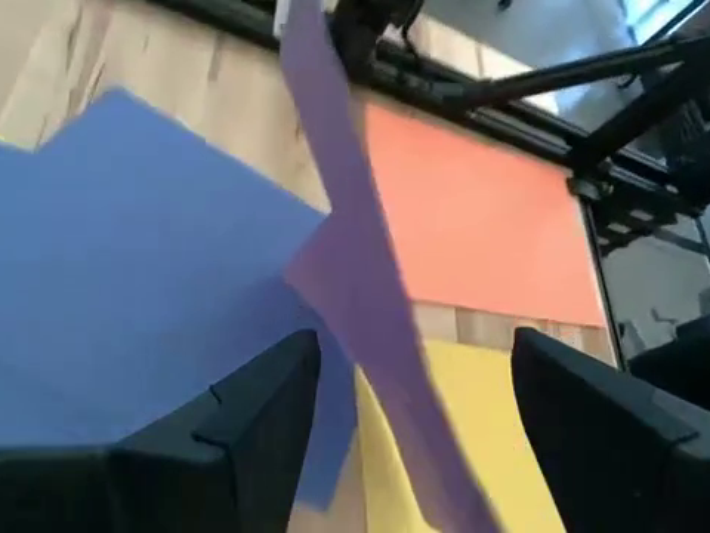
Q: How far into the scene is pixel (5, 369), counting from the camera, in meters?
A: Around 0.294 m.
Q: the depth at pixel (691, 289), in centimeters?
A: Around 213.2 cm.
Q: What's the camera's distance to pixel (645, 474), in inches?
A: Around 2.4 in.
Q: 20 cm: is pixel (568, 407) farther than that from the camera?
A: No.
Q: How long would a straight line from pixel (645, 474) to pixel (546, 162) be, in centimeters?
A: Around 65.1 cm.
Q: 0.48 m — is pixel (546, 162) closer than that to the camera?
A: No.
